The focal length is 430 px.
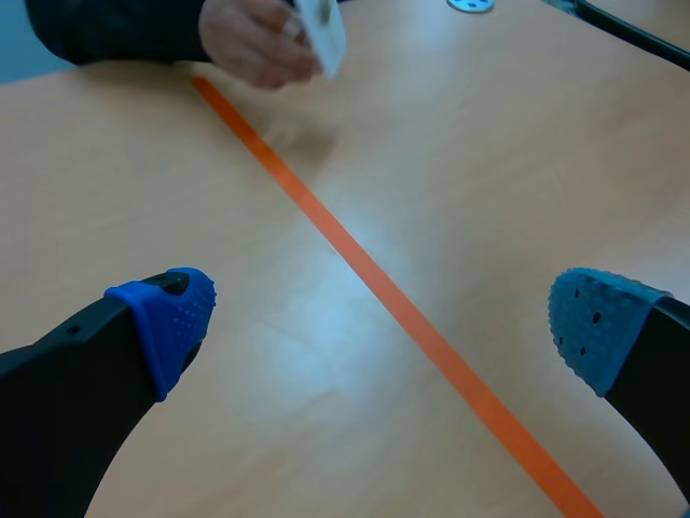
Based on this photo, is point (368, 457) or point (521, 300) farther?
point (521, 300)

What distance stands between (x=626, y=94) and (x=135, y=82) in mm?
561

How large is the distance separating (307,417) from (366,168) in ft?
0.761

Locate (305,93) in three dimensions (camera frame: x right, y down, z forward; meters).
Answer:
(-0.047, -0.189, 0.458)

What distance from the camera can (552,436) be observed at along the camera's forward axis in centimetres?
27.3

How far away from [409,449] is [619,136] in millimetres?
400

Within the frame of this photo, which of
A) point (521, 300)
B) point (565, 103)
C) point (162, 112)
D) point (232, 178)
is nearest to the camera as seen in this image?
point (521, 300)

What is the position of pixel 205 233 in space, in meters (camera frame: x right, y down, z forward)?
(-0.118, -0.028, 0.349)

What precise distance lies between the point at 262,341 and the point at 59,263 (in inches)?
6.85

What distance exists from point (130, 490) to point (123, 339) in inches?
8.42

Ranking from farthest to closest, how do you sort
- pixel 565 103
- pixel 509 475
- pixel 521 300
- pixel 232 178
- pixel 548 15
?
pixel 548 15
pixel 565 103
pixel 232 178
pixel 521 300
pixel 509 475

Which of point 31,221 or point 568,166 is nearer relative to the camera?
point 31,221

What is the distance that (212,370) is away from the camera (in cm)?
28.5

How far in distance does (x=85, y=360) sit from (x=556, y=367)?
30.2cm

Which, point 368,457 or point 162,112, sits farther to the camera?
point 162,112

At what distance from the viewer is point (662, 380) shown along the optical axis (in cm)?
8.0

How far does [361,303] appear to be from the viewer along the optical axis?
0.320m

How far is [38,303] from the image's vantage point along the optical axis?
1.002 ft

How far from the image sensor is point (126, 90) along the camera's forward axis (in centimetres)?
45.1

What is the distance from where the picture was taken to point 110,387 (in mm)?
79

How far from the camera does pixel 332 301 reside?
320 millimetres

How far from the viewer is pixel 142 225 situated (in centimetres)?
35.0

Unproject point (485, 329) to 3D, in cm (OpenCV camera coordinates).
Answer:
(10.1, 4.6, 31.3)
